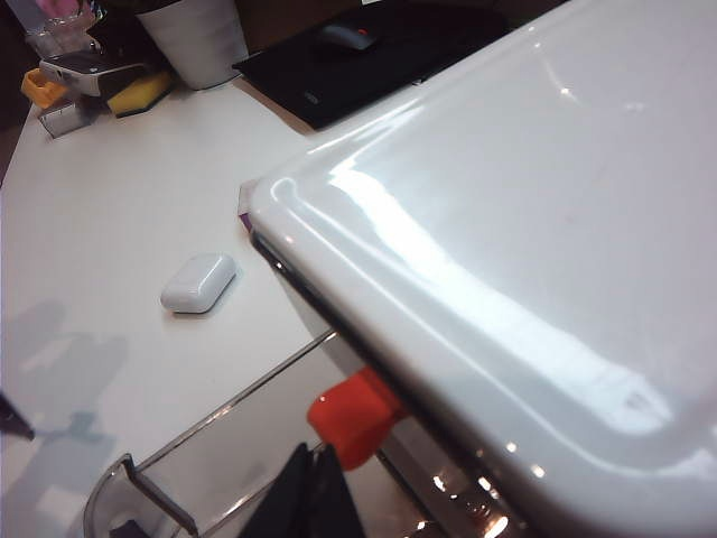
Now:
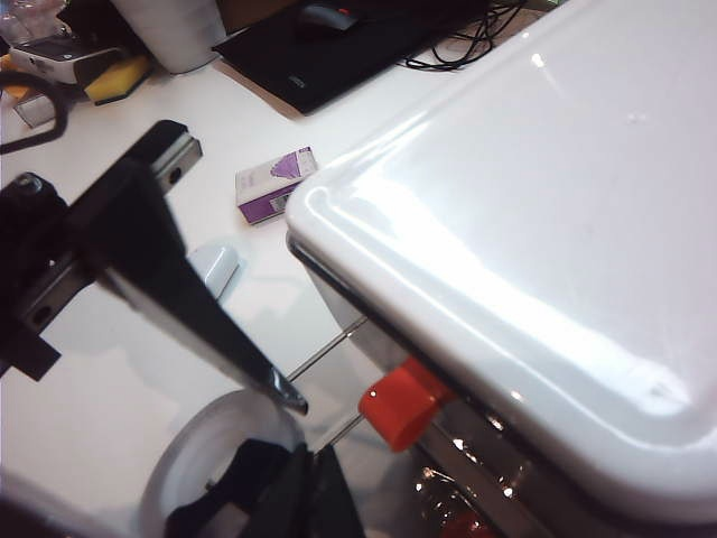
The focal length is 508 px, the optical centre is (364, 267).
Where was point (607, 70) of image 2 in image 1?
[607, 62]
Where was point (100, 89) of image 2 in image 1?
[121, 102]
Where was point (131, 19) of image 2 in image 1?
[156, 35]
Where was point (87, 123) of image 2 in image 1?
[107, 134]
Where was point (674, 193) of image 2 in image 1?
[671, 183]
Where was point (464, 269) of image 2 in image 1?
[427, 262]
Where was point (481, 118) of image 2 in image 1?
[467, 110]
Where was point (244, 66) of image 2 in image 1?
[262, 83]
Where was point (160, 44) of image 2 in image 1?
[183, 60]
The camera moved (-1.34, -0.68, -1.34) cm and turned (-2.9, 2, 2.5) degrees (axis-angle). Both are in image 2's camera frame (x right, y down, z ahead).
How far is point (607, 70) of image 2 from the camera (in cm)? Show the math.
Match in image 1: (607, 62)
Lens distortion: small
Without the rotation = (607, 62) rotated by (2.9, -2, -2.5) degrees = (581, 25)
Parallax in y = 25 - 70 = -45 px
Pixels from centre = 25 - 267 = -242 px
Depth = (focal length * move down - pixels from centre * move ahead) / parallax = (508 * (-0.68) - (-242) * (-1.34)) / (-45) = (-345.44 - 324.28) / (-45) = -669.72 / (-45) = 14.9 cm
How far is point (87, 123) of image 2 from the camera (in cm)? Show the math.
Match in image 1: (107, 134)
Lens distortion: small
Without the rotation = (107, 134) rotated by (2.9, -2, -2.5) degrees = (74, 116)
Parallax in x = 74 - 87 = -13 px
Pixels from centre = 74 - 364 = -290 px
Depth = (focal length * move right - pixels from centre * move ahead) / parallax = (508 * (-1.34) - (-290) * (-1.34)) / (-13) = (-680.72 - 388.6) / (-13) = -1069.32 / (-13) = 82.3 cm
